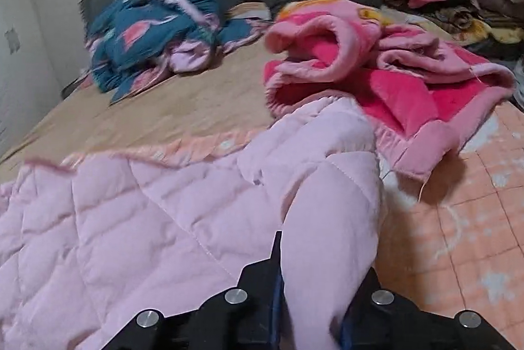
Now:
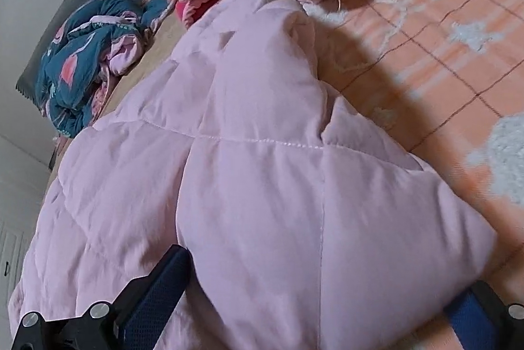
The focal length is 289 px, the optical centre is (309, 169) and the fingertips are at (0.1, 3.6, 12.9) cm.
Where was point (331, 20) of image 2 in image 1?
[401, 201]
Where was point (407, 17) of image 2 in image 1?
[459, 241]
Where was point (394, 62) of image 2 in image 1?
[432, 282]
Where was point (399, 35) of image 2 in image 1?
[446, 257]
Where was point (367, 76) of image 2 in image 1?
[408, 282]
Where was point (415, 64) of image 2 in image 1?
[446, 293]
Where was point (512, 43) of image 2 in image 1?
[518, 305]
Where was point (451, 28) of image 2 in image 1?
[484, 272]
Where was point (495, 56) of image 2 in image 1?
[501, 312]
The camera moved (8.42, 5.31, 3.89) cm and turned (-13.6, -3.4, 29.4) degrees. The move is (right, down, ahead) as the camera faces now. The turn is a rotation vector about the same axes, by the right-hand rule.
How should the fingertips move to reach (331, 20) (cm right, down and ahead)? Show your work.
Match in image 1: (401, 201)
Lens distortion: noticeable, but triangulation still works here
With the camera's turn undone = (401, 201) rotated by (13.6, 3.4, -29.4) degrees = (408, 79)
Parallax in x = 408 − 331 = 77 px
Pixels from centre = 408 − 309 = 99 px
Depth = (focal length × move right − pixels from centre × move ahead) / parallax = (289 × 8.42 − 99 × 3.89) / 77 = (2433.38 − 385.11) / 77 = 2048.27 / 77 = 26.6 cm
Right of the camera ≈ 2.3 cm
Down from the camera ≈ -15.1 cm
Offset = (right, down, depth) − fingertips = (2.3, -15.1, 26.6) − (0.1, 3.6, 12.9) = (2.2, -18.7, 13.7) cm
Between the fingers? no
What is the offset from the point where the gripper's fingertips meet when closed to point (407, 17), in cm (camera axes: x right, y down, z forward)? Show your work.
Match in image 1: (459, 241)
Lens distortion: too large to triangulate
Estimated depth ≈ 20.5 cm
Right of the camera ≈ 8.1 cm
Down from the camera ≈ -12.5 cm
Offset = (right, down, depth) − fingertips = (8.1, -12.5, 20.5) − (0.1, 3.6, 12.9) = (8.0, -16.1, 7.6) cm
Between the fingers? no
